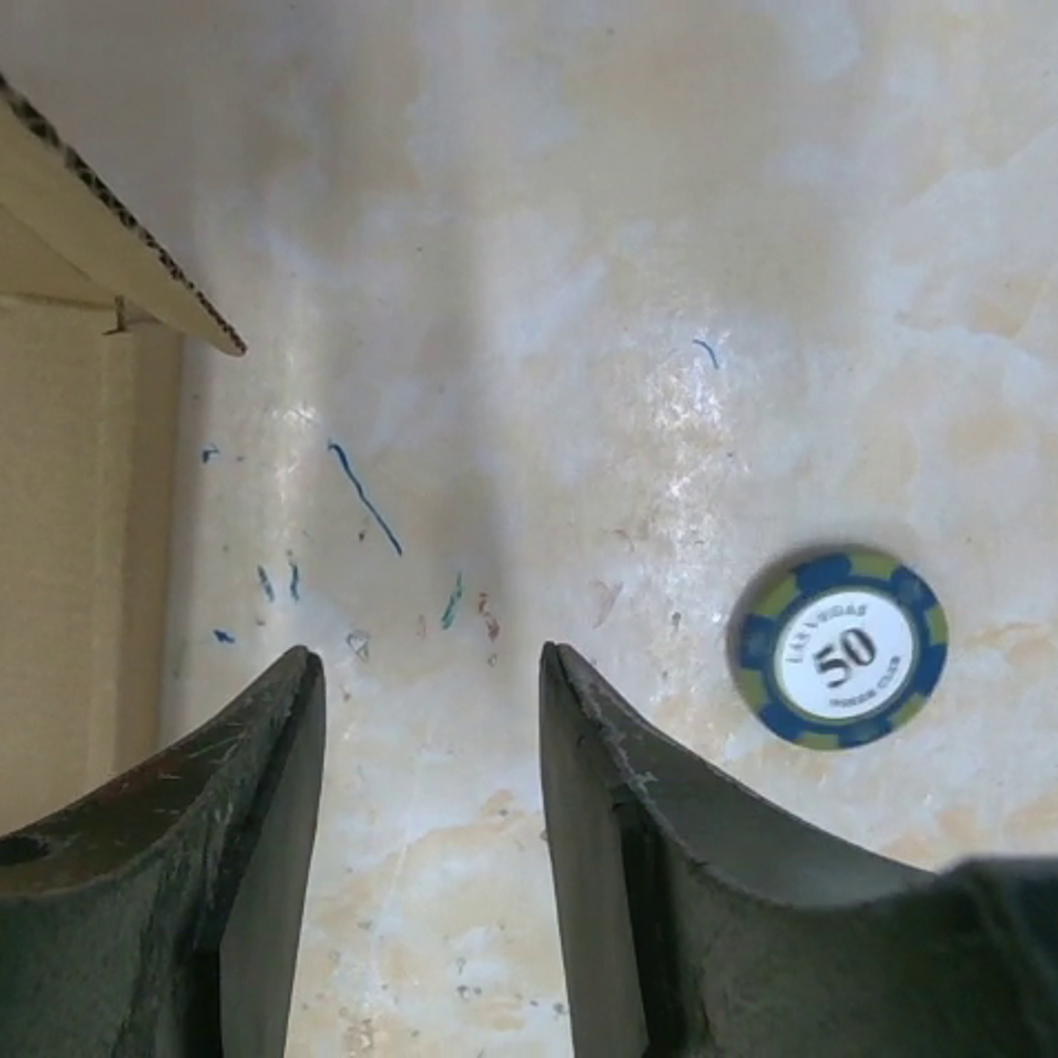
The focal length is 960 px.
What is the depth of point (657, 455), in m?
0.174
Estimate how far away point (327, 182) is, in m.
0.161
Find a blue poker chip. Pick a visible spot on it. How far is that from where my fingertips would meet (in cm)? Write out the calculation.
Where the fingertips would meet: pixel (432, 664), depth ≈ 14.9 cm
Blue poker chip: pixel (846, 624), depth ≈ 18.2 cm
Forward = object depth - fingertip depth = 18.2 - 14.9 = 3.3 cm
Right of the fingertips ≈ 7.8 cm
Down from the fingertips ≈ -0.3 cm
Total distance = √(forward² + right² + down²) = √(3.3² + 7.8² + (-0.3)²) = 8.5 cm
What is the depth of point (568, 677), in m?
0.126
